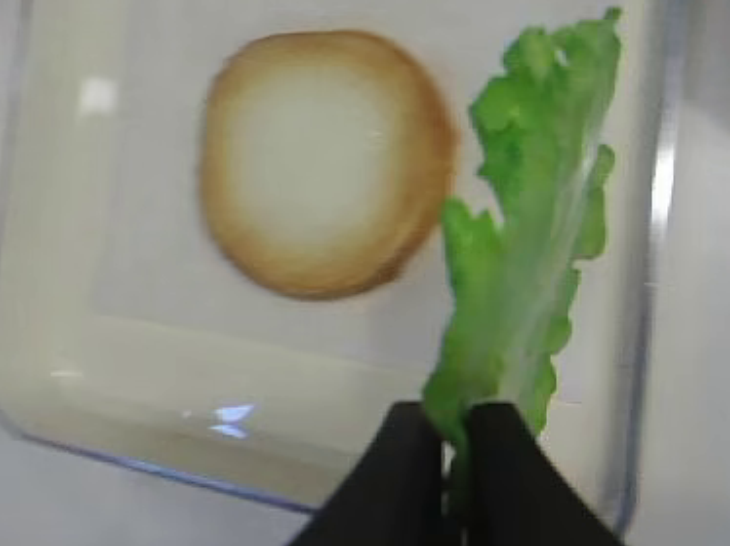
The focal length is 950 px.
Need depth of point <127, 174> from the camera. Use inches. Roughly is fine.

15 inches from the camera.

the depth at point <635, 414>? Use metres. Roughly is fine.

Approximately 0.29 metres.

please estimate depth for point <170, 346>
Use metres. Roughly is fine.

I'd say 0.37 metres.

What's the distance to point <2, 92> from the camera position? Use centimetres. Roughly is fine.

Roughly 42 centimetres from the viewpoint.

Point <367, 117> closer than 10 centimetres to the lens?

Nope

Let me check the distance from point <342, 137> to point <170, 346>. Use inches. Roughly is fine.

Around 4 inches.

